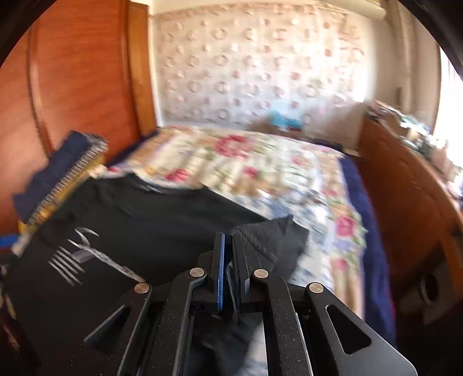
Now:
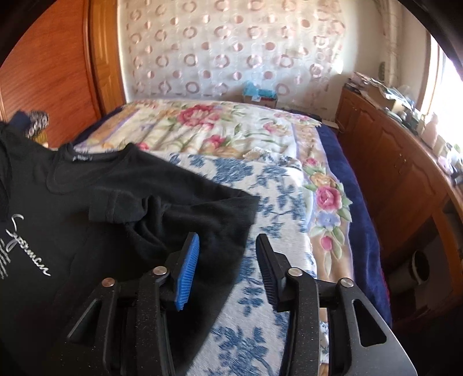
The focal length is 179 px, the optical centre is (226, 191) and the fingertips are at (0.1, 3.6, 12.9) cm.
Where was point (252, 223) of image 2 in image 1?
[284, 245]
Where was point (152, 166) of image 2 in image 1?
[226, 207]
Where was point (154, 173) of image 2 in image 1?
[229, 213]
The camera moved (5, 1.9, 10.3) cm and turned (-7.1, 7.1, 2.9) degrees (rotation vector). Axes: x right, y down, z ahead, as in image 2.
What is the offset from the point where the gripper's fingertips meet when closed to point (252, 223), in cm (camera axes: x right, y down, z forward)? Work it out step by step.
Same point in image 1: (284, 245)
Lens distortion: too large to triangulate
Depth by eye ≈ 14.4 cm
Right of the camera = (x − centre x) × depth / focal length = (252 − 226) × 14.4 / 179 = 2.1 cm
Down from the camera = (y − centre y) × depth / focal length = (223 − 191) × 14.4 / 179 = 2.6 cm
From the fingertips = (right, down, depth) − fingertips = (2.1, 2.6, 14.4) − (0.1, 3.6, 12.9) = (2.0, -1.0, 1.5) cm
Would the fingertips close on that exact spot? no
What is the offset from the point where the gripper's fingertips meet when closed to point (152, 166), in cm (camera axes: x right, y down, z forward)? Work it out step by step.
Same point in image 1: (226, 207)
Lens distortion: too large to triangulate
Depth by eye ≈ 19.7 cm
Right of the camera ≈ -8.7 cm
Down from the camera ≈ -3.1 cm
From the fingertips = (right, down, depth) − fingertips = (-8.7, -3.1, 19.7) − (0.1, 3.6, 12.9) = (-8.8, -6.7, 6.8) cm
Would the fingertips close on that exact spot? no
